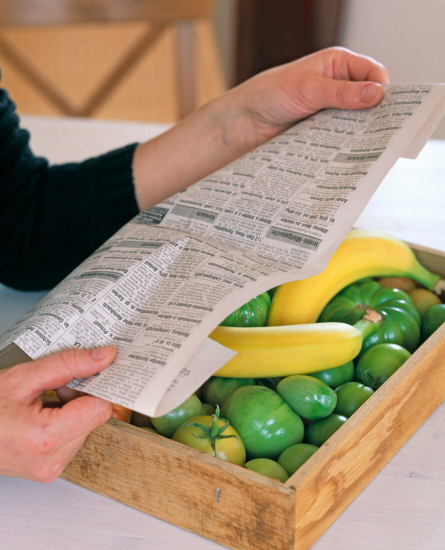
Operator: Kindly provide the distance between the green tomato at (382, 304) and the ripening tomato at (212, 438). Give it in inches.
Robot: 9.3
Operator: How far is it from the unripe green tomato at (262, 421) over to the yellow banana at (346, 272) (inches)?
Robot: 8.4
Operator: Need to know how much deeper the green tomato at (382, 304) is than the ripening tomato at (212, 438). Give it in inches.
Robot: 6.3
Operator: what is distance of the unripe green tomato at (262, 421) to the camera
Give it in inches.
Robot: 23.9
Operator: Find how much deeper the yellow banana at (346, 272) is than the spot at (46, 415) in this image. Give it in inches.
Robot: 7.7
